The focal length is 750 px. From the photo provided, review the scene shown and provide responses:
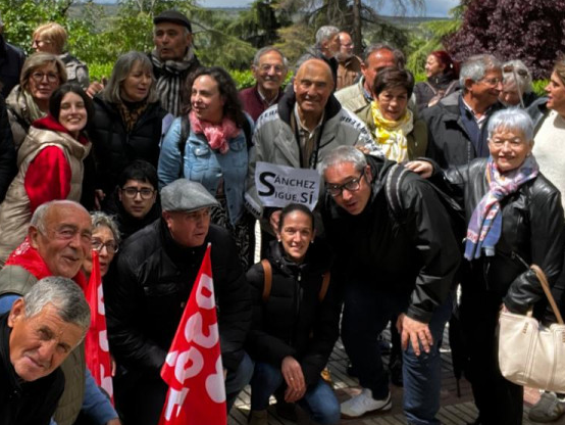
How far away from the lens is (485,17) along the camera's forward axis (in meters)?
24.2

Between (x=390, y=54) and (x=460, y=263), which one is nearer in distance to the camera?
(x=460, y=263)

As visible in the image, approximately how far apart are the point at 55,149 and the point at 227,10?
41170 mm

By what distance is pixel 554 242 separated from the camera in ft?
13.2

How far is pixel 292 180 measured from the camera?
443cm

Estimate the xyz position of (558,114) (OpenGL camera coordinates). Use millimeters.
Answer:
(1654, 604, -4796)

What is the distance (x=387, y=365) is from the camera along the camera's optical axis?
5.43 meters

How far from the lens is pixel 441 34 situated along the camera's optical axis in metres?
31.7

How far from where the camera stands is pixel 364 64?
640 cm

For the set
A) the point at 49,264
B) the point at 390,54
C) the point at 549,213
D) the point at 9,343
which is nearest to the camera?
the point at 9,343

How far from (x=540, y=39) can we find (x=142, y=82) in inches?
806

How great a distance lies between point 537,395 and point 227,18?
39812 millimetres

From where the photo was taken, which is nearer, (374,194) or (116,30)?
(374,194)

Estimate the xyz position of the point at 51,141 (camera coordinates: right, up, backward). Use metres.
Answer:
(-1.35, 0.41, -4.26)

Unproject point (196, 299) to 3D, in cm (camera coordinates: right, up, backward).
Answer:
(-45, -44, -386)

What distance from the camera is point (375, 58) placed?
18.7 ft

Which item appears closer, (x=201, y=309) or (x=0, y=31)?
(x=201, y=309)

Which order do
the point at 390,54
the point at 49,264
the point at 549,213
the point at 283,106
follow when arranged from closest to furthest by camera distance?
1. the point at 49,264
2. the point at 549,213
3. the point at 283,106
4. the point at 390,54

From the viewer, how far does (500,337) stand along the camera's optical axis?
389 cm

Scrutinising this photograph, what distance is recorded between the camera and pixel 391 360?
17.5 feet

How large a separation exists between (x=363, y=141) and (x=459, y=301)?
1.16m

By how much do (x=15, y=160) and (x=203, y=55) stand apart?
102 ft

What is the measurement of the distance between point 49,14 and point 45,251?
43.3 ft
